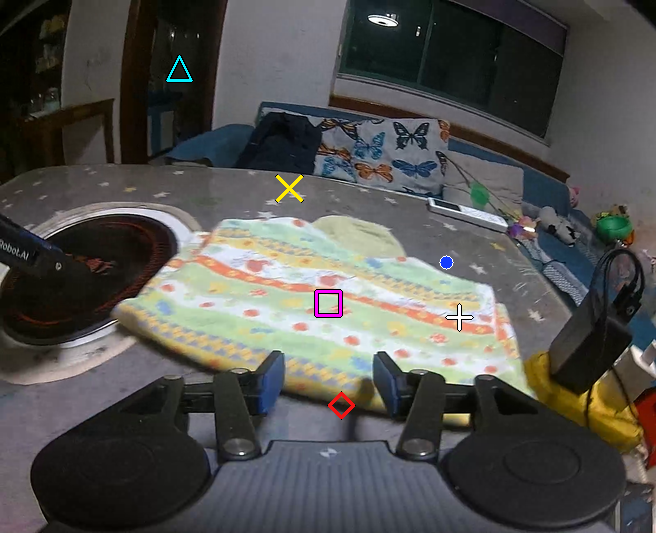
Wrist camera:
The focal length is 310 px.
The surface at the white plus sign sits 0.228 m from the camera.
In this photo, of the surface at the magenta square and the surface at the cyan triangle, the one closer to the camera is the surface at the magenta square.
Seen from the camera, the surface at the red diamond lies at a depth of 0.173 m.
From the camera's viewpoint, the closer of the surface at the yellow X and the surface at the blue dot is the surface at the blue dot.
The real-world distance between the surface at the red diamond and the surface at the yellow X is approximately 0.355 m.
